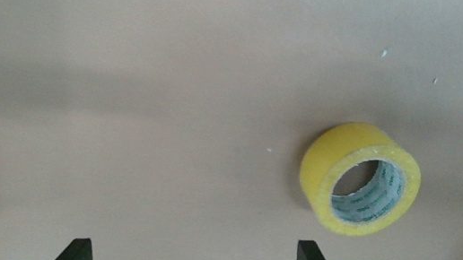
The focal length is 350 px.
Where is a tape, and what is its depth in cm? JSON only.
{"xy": [366, 211], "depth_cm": 37.4}
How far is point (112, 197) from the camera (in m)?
0.373
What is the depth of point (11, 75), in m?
0.306
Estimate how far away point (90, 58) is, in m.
0.307
